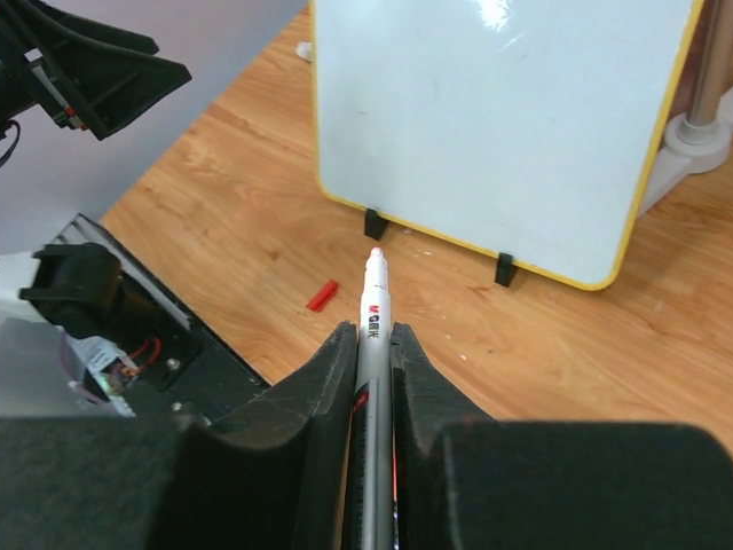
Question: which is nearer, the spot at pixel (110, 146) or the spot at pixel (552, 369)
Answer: The spot at pixel (552, 369).

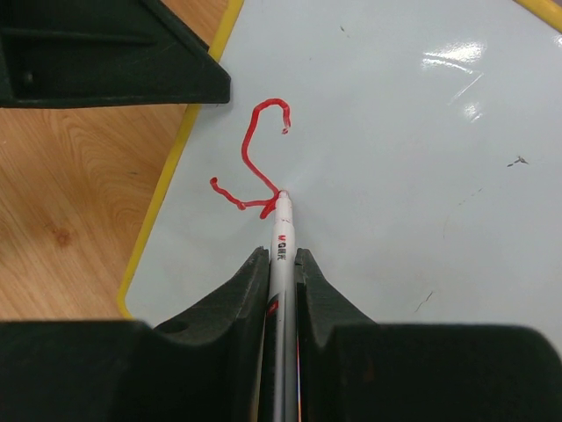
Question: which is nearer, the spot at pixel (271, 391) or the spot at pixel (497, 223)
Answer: The spot at pixel (271, 391).

